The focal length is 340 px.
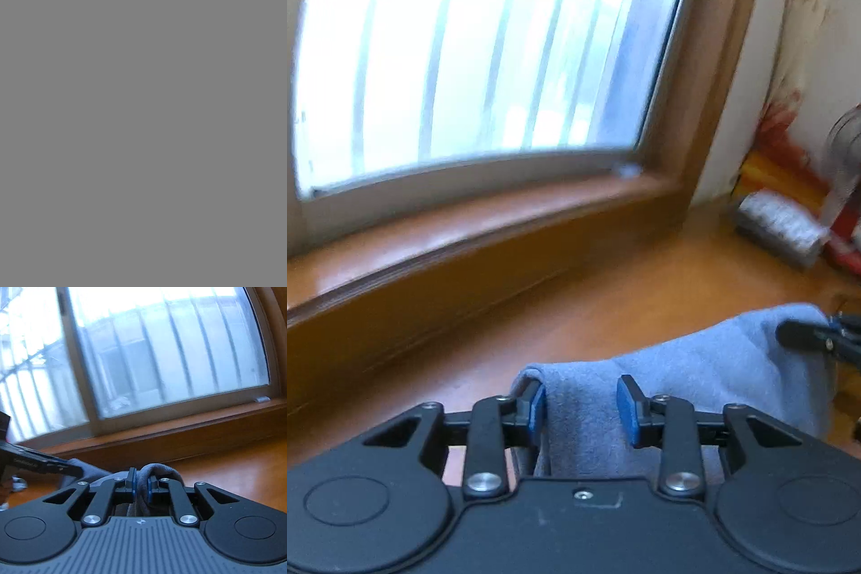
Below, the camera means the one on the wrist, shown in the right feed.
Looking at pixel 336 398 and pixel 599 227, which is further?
pixel 599 227

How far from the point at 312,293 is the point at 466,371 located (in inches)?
6.52

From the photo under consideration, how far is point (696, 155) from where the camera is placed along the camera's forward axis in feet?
2.083

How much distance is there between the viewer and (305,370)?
21.1 cm

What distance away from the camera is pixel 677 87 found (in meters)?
0.555

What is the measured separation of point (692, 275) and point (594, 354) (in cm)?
28.7

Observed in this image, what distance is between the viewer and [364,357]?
265 millimetres

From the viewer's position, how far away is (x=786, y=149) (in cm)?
97.6

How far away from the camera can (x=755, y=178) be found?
106.0 cm

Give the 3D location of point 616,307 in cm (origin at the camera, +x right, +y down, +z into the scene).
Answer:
(5.6, 2.7, 44.5)

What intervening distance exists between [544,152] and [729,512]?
490 millimetres

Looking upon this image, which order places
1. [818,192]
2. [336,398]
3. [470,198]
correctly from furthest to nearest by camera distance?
[818,192]
[470,198]
[336,398]

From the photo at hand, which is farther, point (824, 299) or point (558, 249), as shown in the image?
point (824, 299)

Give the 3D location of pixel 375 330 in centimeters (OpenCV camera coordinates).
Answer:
(-17.8, 3.8, 26.3)

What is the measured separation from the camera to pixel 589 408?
0.125m

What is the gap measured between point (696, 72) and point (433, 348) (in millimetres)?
635

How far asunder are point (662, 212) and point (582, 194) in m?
0.242

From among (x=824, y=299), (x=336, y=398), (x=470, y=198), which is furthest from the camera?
(x=824, y=299)

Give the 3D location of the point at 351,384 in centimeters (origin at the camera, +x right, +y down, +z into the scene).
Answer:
(-21.1, 9.1, 25.9)

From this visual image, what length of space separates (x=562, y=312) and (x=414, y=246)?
196mm

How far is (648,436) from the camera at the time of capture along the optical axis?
8.8cm

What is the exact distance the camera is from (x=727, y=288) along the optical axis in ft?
1.817

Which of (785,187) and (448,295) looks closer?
(448,295)
